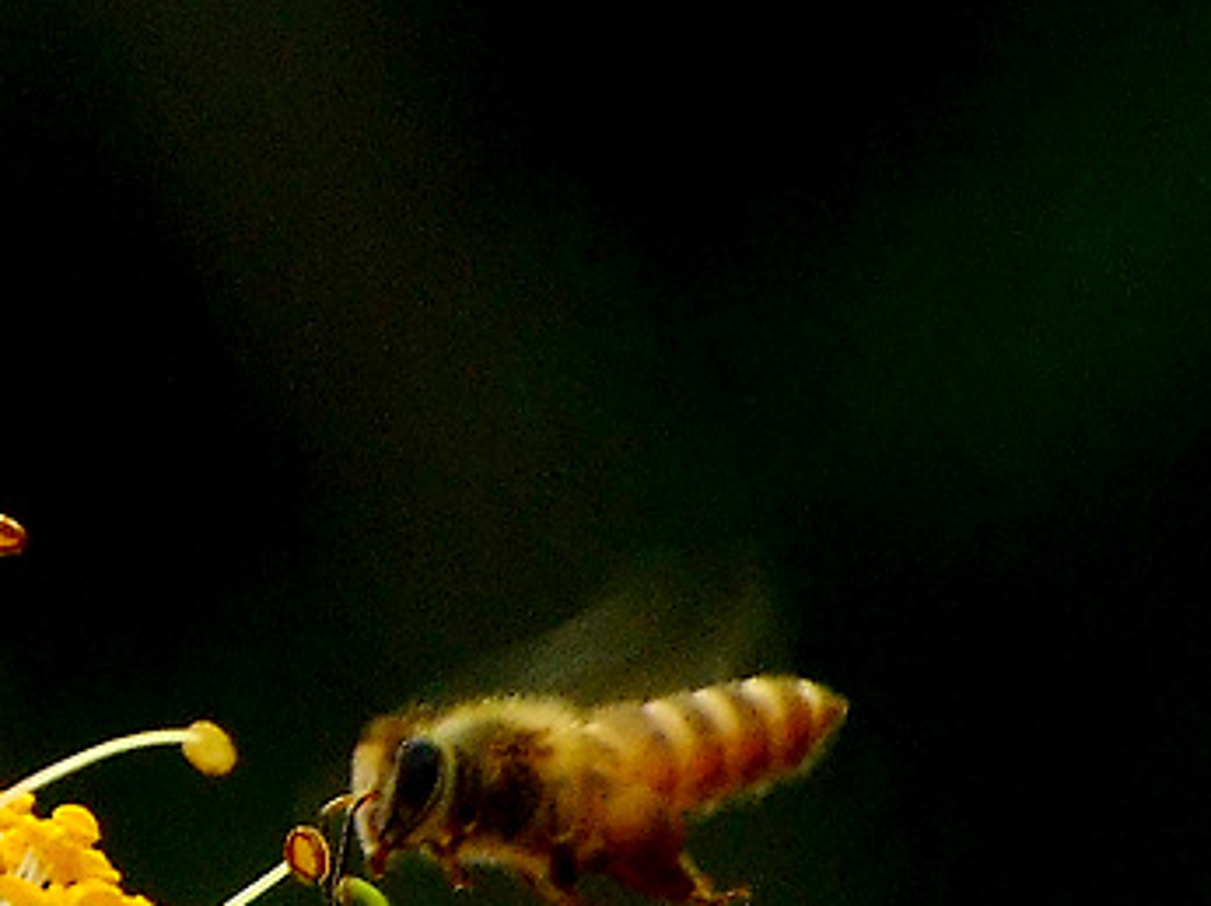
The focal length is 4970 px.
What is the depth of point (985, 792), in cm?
18.1
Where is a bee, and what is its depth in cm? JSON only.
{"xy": [582, 781], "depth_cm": 13.1}
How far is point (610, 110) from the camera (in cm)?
16.6
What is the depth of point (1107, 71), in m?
0.166
